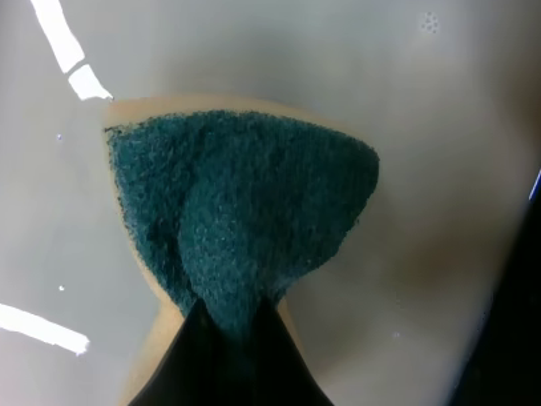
How wide is the green sponge from the gripper's point of view? Answer in inches. Round it. Say it as you would aloud.
Answer:
two inches
Depth to the green sponge, please. Answer in inches. Round it. Say it as you would aloud.
Answer:
four inches
